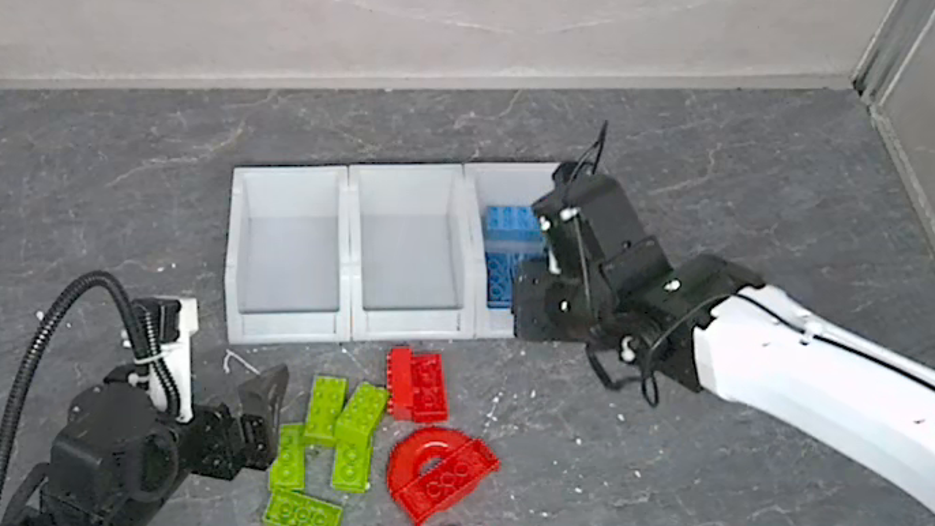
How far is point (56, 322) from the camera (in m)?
0.605
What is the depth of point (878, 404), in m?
0.502
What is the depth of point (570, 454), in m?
0.931
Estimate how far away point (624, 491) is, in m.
0.906
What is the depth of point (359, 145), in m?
1.177
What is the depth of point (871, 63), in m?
1.246
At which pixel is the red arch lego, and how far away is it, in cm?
(432, 470), 89.4 cm
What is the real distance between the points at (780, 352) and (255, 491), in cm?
51.1
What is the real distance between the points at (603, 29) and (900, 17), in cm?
34.7
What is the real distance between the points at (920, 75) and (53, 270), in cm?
105.5
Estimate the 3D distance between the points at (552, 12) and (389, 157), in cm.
26.6
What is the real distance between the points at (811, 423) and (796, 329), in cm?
5.3
